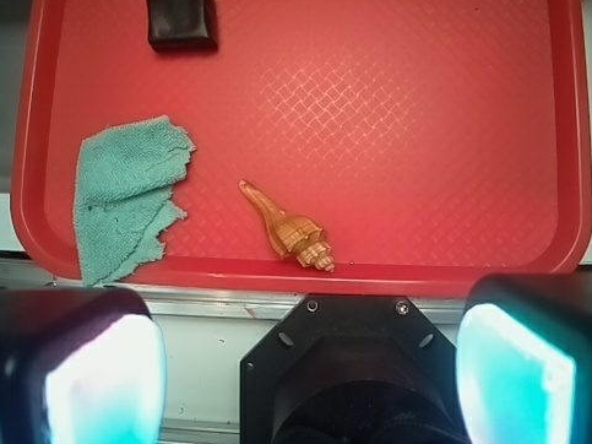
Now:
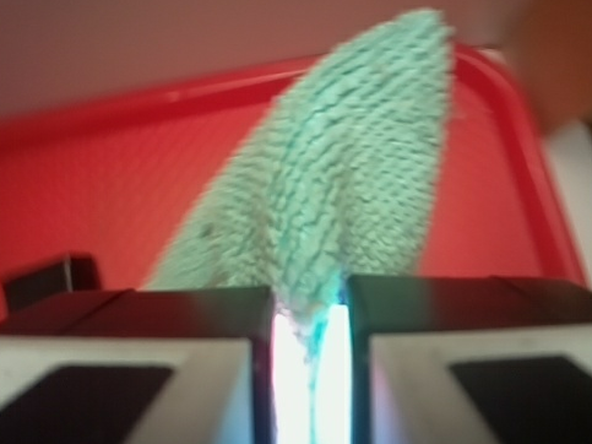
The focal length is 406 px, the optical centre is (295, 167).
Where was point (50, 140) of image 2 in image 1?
out of view
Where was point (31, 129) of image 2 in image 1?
out of view
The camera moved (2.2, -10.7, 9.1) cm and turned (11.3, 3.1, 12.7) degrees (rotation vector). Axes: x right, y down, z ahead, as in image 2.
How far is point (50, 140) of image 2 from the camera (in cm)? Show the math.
Same point in image 1: out of view, so can't triangulate
Estimated depth ≈ 27.7 cm
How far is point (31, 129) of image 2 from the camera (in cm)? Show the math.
Same point in image 1: out of view, so can't triangulate
Estimated depth ≈ 27.6 cm
